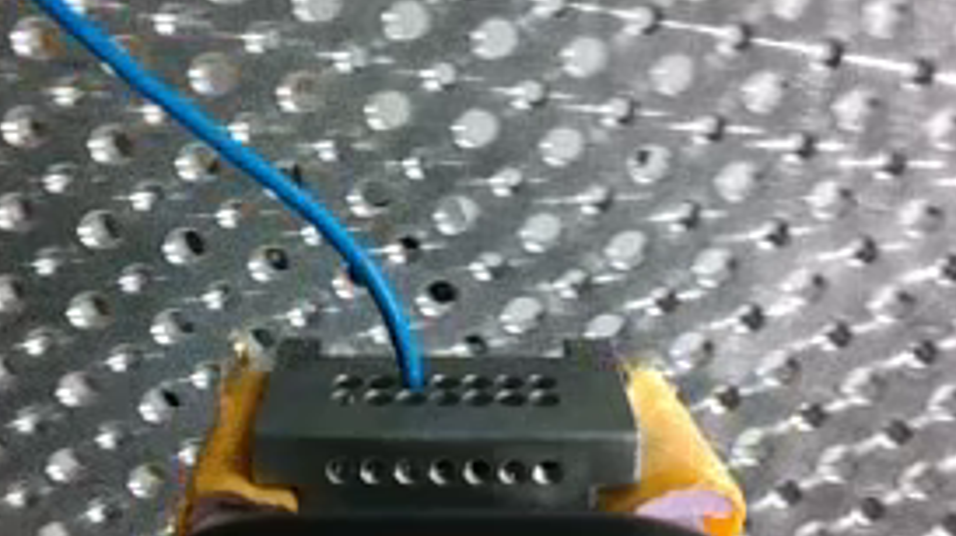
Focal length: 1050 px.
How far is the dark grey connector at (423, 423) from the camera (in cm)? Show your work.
Physical span: about 4.1 cm
Endpoints: (250, 423), (635, 423)
Span in the image = 635 - 250 = 385 px
Distance = focal length * physical span / span in the image = 1050 * 4.1 / 385 = 11.2 cm
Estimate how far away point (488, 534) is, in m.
0.080
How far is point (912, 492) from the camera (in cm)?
24.9
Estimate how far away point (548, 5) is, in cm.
22.8
